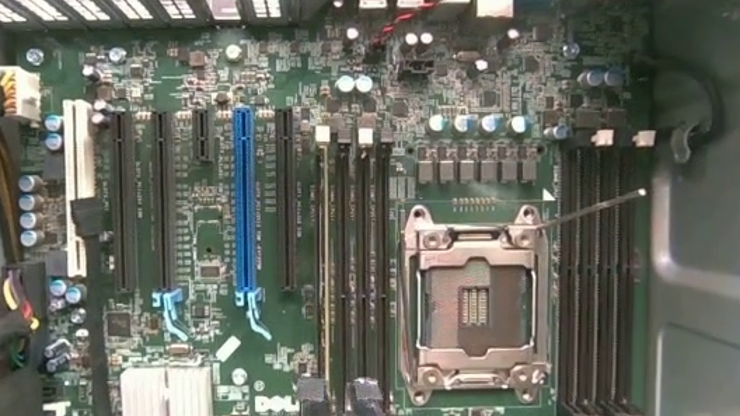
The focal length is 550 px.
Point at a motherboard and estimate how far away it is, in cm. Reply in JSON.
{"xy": [313, 191], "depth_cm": 28.3}
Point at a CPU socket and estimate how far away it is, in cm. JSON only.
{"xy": [471, 283], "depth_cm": 28.2}
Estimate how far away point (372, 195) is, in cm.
28.2
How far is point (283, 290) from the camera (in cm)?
28.4
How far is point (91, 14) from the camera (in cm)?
25.8
